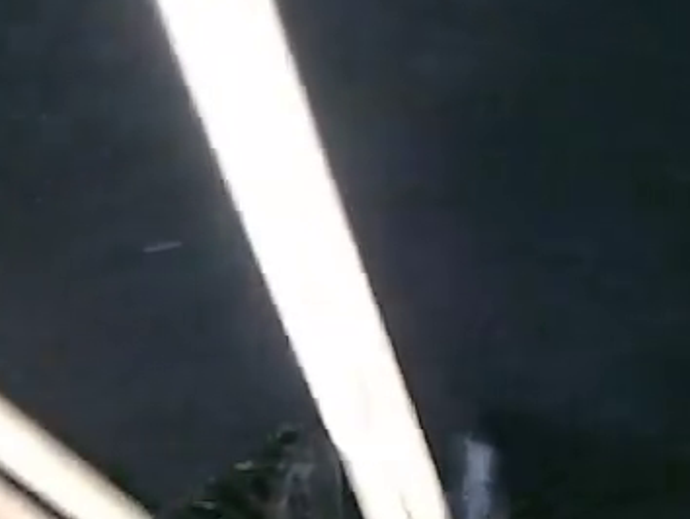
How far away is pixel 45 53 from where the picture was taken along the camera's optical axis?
108 mm

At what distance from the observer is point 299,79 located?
0.10m

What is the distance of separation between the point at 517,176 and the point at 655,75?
2.0cm

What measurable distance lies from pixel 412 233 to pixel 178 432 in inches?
1.74

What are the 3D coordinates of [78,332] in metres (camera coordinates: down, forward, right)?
(0.010, 0.119, -0.035)

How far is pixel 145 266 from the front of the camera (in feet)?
0.38

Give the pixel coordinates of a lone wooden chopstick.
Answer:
(279, 168)

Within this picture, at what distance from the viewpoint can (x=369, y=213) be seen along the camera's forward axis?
110mm

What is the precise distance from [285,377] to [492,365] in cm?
2.8

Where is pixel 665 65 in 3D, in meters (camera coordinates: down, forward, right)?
(-0.023, 0.100, 0.037)

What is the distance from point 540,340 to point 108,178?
0.06 m

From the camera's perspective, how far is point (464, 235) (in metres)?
0.11

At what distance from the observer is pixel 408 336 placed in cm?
11.5

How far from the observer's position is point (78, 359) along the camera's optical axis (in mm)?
121

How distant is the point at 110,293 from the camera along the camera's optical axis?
116 millimetres
